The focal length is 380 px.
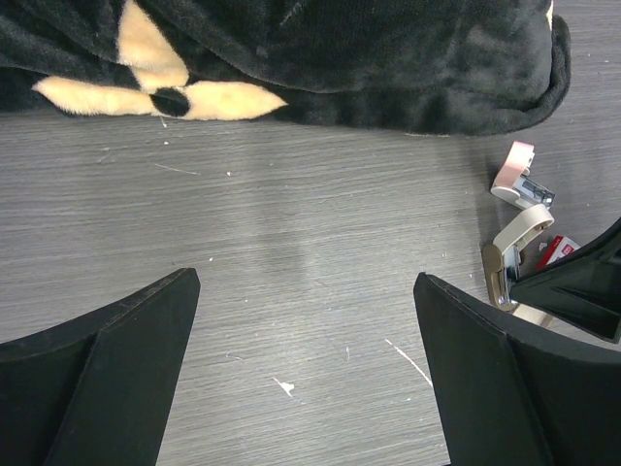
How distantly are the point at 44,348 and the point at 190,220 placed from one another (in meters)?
0.250

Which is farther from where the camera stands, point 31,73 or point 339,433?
point 339,433

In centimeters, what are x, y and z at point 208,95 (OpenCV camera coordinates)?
(-7.5, -10.2, 27.9)

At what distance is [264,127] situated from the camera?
1.069ft

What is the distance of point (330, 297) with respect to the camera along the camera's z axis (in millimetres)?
334

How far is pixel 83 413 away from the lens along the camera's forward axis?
7.5 cm

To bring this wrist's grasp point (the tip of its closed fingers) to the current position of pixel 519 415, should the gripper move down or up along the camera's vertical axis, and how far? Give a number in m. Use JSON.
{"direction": "down", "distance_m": 0.019}

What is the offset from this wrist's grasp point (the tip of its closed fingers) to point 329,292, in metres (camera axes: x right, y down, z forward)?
(0.019, 0.034, 0.184)

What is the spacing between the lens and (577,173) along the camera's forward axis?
380 mm

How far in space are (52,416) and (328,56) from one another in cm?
23.5

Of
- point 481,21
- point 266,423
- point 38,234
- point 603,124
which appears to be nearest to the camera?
point 481,21

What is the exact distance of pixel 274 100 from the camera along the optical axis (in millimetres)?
291

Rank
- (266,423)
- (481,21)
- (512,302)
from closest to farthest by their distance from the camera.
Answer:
(481,21) → (266,423) → (512,302)

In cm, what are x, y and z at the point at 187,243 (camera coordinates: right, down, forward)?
(-10.1, 0.7, 31.4)

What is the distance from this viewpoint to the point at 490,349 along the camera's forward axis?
0.088 m

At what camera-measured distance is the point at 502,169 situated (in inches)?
12.16

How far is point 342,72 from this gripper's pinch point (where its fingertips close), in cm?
17.0

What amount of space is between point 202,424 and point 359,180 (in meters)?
0.247

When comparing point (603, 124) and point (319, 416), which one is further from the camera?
point (603, 124)

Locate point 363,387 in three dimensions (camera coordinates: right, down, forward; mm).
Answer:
(47, 137, 339)

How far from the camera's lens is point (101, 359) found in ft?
0.264

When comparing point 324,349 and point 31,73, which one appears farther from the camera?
point 324,349

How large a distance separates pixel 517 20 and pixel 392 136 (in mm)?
129

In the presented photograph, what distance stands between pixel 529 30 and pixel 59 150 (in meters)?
0.354

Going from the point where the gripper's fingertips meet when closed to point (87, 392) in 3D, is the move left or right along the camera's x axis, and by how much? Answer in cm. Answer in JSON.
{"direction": "left", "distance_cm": 4.2}

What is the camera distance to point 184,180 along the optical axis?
31.4 centimetres
